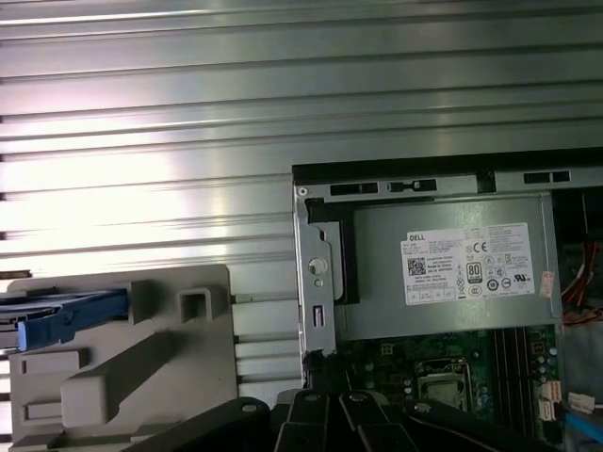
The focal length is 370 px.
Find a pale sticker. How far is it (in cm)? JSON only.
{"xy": [472, 263], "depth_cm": 21.8}
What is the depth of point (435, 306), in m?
0.217
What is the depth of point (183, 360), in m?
0.363
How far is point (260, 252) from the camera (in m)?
0.374
